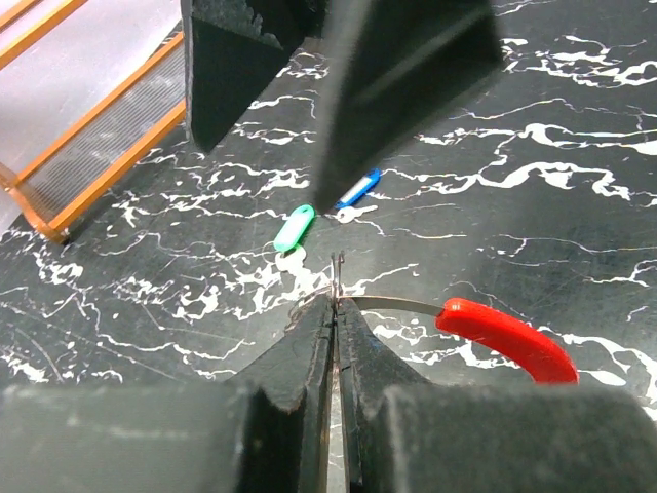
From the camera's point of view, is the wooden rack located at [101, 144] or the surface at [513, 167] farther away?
the wooden rack located at [101, 144]

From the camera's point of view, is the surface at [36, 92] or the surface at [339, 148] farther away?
the surface at [36, 92]

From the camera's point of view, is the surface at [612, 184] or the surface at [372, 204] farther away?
the surface at [372, 204]

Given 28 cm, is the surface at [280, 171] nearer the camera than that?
no

